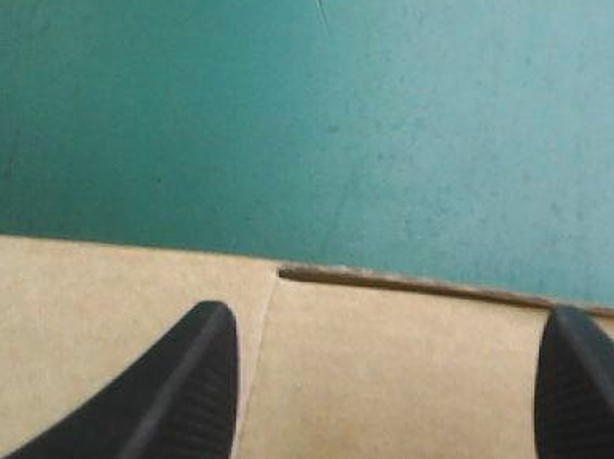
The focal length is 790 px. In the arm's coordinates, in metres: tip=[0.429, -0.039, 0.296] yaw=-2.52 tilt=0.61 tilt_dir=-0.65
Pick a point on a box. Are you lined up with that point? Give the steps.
Box: pixel (385, 453)
Going straight down, the gripper lands at: (429, 351)
Gap right in the image ≈ -0.010 m
Gap up in the image ≈ -0.020 m
Image right, in the arm's axes = (cos(yaw), sin(yaw)) = (cos(-2.52), sin(-2.52)) = (-0.813, -0.582)
Image up, in the arm's axes = (-sin(yaw), cos(yaw)) = (0.582, -0.813)
Move = gap right * image right + gap up * image up = -0.010 * (-0.813, -0.582) + (-0.020) * (0.582, -0.813) = (-0.004, 0.022) m
Target = tip + move = (0.429, -0.039) + (-0.004, 0.022) = (0.425, -0.017) m
Length of the move = sqrt((-0.004)^2 + 0.022^2) = 0.022 m
Lined up (within 0.02 m)? 0.022 >= 0.02, so no
